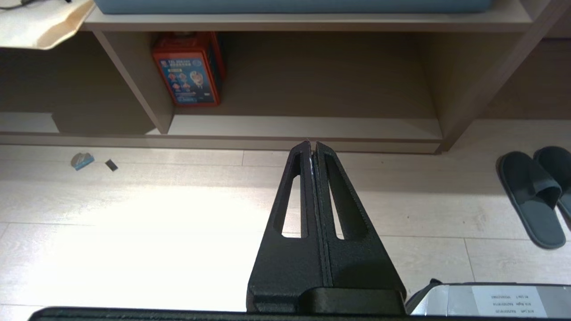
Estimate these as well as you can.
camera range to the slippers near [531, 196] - 753 millimeters.
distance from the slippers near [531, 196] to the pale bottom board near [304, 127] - 625 millimeters.
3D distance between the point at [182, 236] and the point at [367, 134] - 570 millimeters.
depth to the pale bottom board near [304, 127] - 832 millimeters.
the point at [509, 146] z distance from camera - 867 millimeters.
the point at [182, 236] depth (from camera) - 755 millimeters.
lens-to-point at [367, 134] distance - 813 millimeters.
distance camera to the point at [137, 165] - 866 millimeters.
